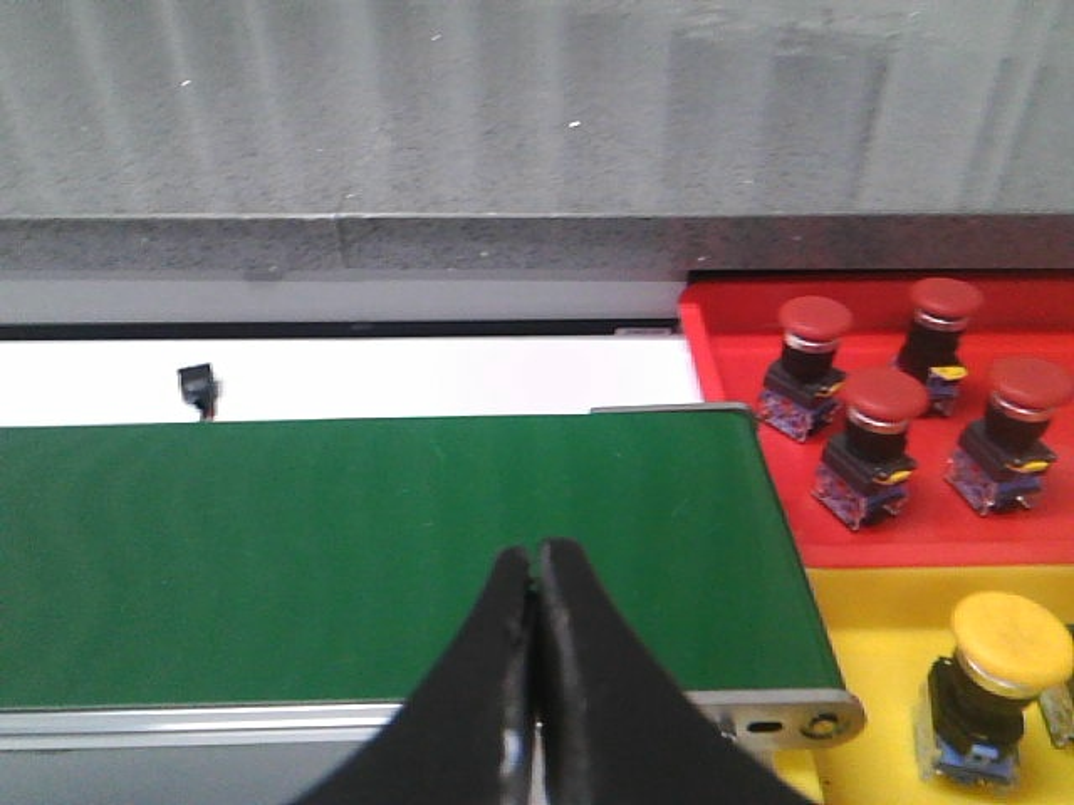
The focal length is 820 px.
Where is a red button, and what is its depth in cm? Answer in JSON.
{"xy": [818, 319], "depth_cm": 44.1}
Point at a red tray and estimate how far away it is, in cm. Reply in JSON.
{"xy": [729, 311], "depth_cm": 55.9}
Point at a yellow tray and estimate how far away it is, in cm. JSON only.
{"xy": [885, 616], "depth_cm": 37.2}
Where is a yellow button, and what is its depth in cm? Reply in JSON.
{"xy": [1009, 636], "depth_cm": 28.1}
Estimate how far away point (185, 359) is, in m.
0.562
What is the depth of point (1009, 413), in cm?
39.8
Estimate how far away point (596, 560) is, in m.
0.322
